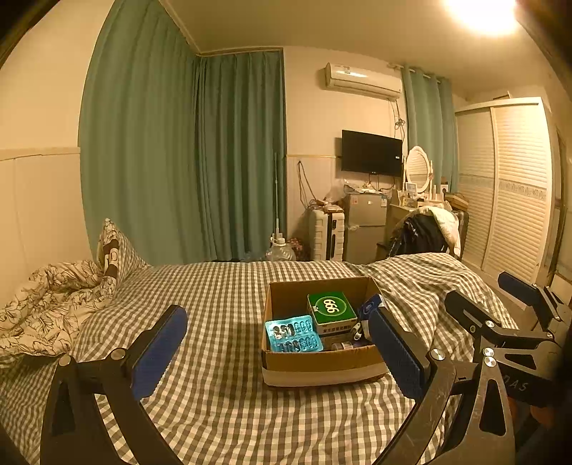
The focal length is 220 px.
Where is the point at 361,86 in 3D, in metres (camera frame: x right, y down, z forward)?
(0.890, -1.671, 1.757)

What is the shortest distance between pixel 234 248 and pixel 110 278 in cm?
194.1

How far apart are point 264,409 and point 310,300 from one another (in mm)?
225

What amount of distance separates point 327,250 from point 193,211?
1352 mm

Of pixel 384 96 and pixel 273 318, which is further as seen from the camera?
pixel 384 96

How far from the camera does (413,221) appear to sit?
1.248 metres

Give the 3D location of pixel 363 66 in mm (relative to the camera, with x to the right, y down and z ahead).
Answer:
(988, -2050, 1758)

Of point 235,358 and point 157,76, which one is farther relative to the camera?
point 157,76

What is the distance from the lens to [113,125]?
754mm

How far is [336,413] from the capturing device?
25.1cm

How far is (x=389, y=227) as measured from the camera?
195.7cm

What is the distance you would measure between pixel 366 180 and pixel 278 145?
0.991m

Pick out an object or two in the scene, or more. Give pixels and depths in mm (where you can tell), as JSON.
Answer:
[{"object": "teal blister pack", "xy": [291, 333], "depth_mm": 339}, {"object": "white suitcase", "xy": [327, 234], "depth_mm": 1901}, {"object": "small fridge", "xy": [365, 227], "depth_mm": 1918}, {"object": "louvred wardrobe", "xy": [515, 186]}, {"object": "checked pillow", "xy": [114, 250], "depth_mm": 515}, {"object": "small bottle", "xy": [341, 346]}]

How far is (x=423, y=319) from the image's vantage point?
1.372ft

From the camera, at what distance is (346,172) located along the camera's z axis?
2.135 m

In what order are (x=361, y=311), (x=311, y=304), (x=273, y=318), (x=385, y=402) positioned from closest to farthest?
(x=385, y=402)
(x=361, y=311)
(x=311, y=304)
(x=273, y=318)

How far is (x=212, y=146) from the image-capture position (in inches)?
81.73

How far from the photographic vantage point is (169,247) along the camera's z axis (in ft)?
4.839
